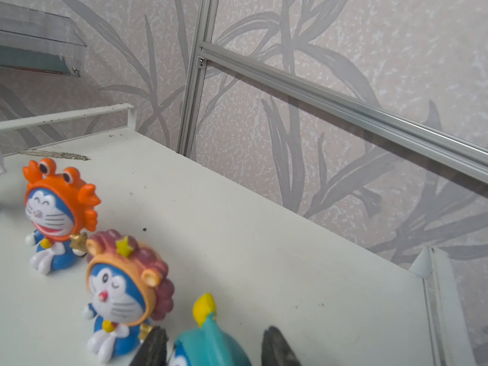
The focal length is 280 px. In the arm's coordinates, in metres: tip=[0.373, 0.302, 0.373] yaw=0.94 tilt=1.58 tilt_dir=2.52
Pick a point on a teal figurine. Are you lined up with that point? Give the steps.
Teal figurine: pixel (211, 364)
Going straight down, the gripper lands at: (208, 339)
Error right in the image ≈ -0.002 m
Error up in the image ≈ -0.018 m
Image right, in the arm's axes = (cos(yaw), sin(yaw)) = (cos(0.94), sin(0.94)) = (0.590, 0.808)
Image up, in the arm's axes = (-sin(yaw), cos(yaw)) = (-0.808, 0.590)
Move = error right · image right + error up · image up = -0.002 · (0.590, 0.808) + (-0.018) · (-0.808, 0.590) = (0.013, -0.012) m
Goal = tip + move = (0.373, 0.302) + (0.013, -0.012) = (0.386, 0.290) m
Length of the move = √(0.013² + (-0.012)²) = 0.018 m
Lined up (within 0.02 m)? 0.018 < 0.02, so yes
